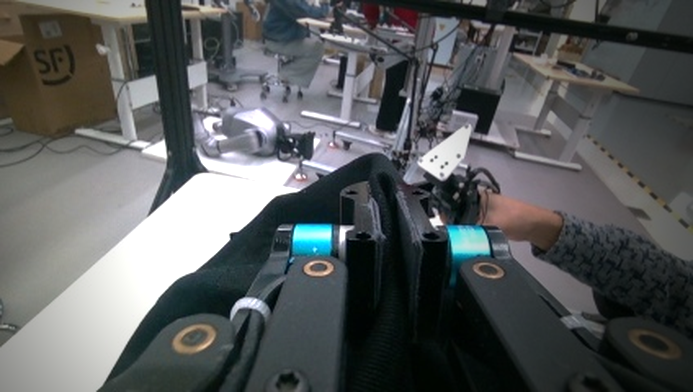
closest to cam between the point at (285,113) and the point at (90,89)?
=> the point at (90,89)
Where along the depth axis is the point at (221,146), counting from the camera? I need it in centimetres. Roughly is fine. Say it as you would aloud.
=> two hundred nine centimetres
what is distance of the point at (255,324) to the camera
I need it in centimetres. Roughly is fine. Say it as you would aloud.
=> six centimetres
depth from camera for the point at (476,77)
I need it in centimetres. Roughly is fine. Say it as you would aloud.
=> three hundred twenty-eight centimetres
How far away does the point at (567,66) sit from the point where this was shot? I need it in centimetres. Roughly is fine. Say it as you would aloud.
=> three hundred six centimetres
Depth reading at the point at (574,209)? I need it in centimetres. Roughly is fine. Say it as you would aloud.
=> two hundred thirty-six centimetres
